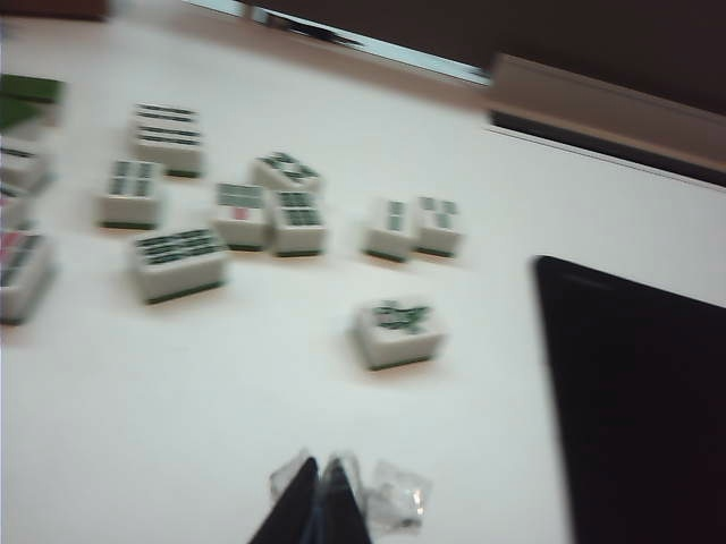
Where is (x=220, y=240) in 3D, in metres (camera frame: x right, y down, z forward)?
(-0.093, -0.020, 0.314)

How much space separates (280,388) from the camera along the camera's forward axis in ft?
0.824

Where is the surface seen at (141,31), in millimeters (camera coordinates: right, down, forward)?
(-251, -263, 561)

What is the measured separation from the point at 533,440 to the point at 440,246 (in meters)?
0.149

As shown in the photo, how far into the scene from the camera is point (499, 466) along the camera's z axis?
9.80 inches

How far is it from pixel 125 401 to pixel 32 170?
0.554 ft

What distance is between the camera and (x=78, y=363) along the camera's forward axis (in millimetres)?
234

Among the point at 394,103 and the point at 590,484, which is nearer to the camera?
the point at 590,484

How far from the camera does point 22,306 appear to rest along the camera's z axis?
9.33 inches

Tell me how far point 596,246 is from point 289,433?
322 mm

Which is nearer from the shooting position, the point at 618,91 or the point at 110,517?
the point at 110,517

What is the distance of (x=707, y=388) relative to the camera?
12.93 inches

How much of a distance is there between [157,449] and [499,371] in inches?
7.23

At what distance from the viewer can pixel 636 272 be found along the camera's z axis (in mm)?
423

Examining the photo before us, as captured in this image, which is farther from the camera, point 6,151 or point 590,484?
point 6,151

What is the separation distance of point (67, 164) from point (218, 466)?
245mm

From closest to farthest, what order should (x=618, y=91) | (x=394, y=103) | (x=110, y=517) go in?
(x=110, y=517) → (x=394, y=103) → (x=618, y=91)

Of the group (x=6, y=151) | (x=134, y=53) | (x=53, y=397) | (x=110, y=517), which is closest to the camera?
(x=110, y=517)

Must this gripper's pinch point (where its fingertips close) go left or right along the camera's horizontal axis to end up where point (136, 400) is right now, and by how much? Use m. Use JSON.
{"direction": "left", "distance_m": 0.094}

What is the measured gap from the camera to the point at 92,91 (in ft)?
1.412

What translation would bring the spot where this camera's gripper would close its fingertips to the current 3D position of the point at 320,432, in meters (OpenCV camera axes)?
(-0.015, 0.036, 0.143)

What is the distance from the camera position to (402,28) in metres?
0.656

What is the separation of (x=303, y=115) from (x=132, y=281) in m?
0.275

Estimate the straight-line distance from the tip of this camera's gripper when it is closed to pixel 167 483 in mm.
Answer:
138

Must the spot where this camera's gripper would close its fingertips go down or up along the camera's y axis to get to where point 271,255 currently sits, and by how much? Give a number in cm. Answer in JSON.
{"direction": "up", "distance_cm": 4.9}

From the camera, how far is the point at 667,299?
0.398m

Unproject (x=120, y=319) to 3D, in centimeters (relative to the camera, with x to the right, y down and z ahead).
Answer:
(-12.6, 2.3, 25.9)
